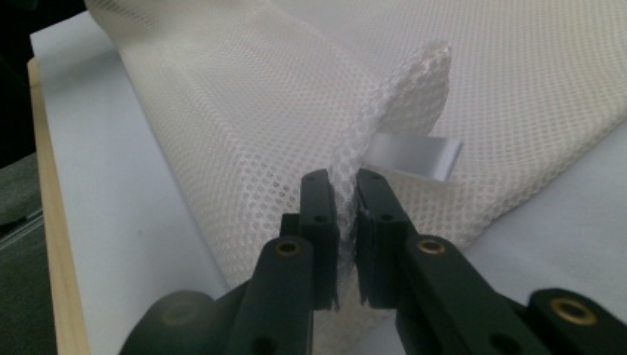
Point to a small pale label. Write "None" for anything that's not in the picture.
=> (414, 157)
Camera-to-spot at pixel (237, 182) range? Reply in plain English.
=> Along the camera's viewing axis, the spot at pixel (237, 182) is 15.8 cm out.
